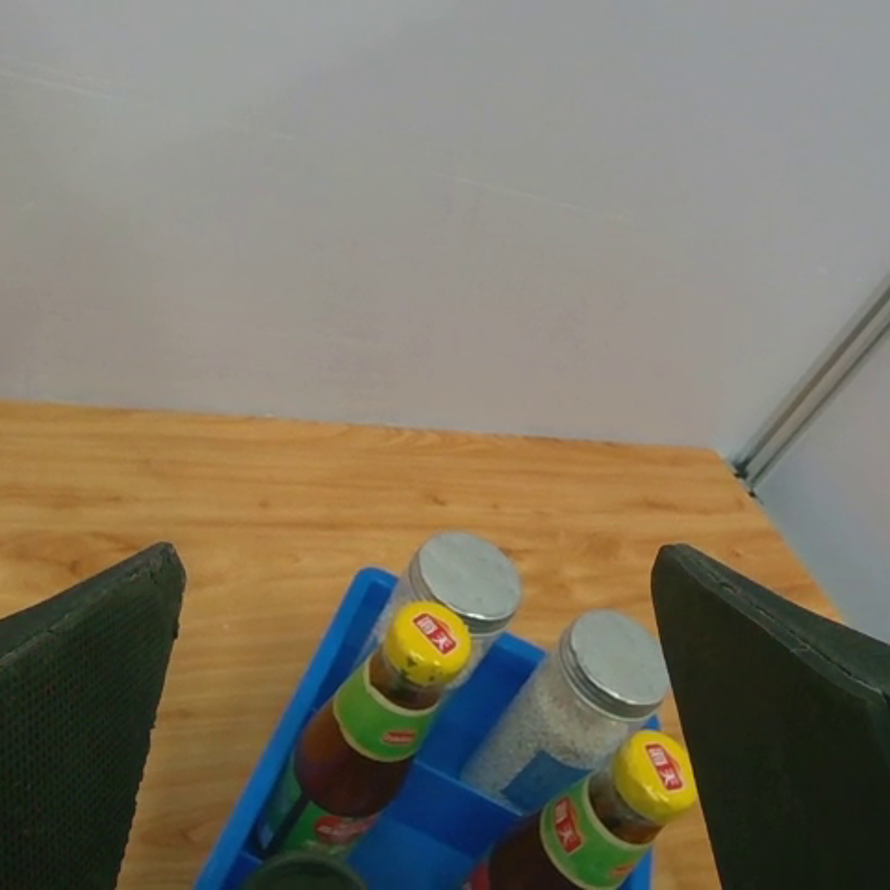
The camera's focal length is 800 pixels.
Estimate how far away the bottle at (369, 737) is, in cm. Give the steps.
Actual size ≈ 4.4 cm
Edge pixels: (319, 711), (411, 760)
Apparent size = √((411 - 319)² + (760 - 711)²) = 104 px
Distance = focal length · actual size / apparent size = 800 · 4.4 / 104 = 33.8 cm
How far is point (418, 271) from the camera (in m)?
0.615
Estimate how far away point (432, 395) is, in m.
0.713
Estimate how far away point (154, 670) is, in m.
0.128
